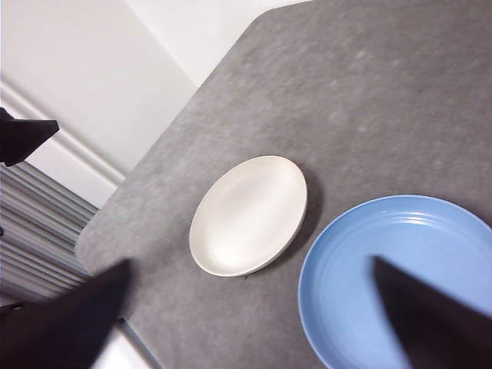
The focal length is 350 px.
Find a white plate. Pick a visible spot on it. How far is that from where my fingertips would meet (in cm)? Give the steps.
Where the fingertips would meet: at (254, 266), depth ≈ 12.3 cm
White plate: at (248, 214), depth ≈ 51.5 cm
Forward = object depth - fingertip depth = 51.5 - 12.3 = 39.2 cm
Right of the fingertips ≈ -0.6 cm
Down from the fingertips ≈ 1.7 cm
Straight-line distance = √(forward² + right² + down²) = √(39.2² + (-0.6)² + 1.7²) = 39.2 cm
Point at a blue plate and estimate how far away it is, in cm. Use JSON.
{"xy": [421, 250], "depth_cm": 35.0}
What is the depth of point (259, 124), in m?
0.640
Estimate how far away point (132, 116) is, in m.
1.421
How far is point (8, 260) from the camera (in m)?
1.259
